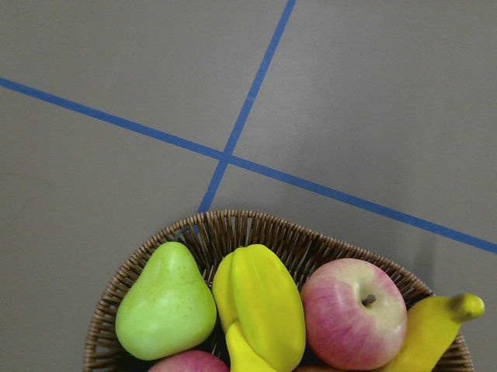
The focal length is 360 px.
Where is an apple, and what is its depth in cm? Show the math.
Position in the image: (354, 305)
Opposite edges: (305, 320), (405, 307)
Apparent size = √((405 - 305)² + (320 - 307)²) = 101 px
Real size ≈ 7.7 cm
Depth = focal length · real size / apparent size = 360 · 7.7 / 101 = 27.4 cm
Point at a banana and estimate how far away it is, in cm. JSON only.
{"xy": [436, 318], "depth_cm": 26.4}
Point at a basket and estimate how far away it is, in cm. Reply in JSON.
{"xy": [214, 232], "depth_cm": 32.5}
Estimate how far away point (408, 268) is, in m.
0.353
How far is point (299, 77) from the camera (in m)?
0.421
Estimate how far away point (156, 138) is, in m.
0.388
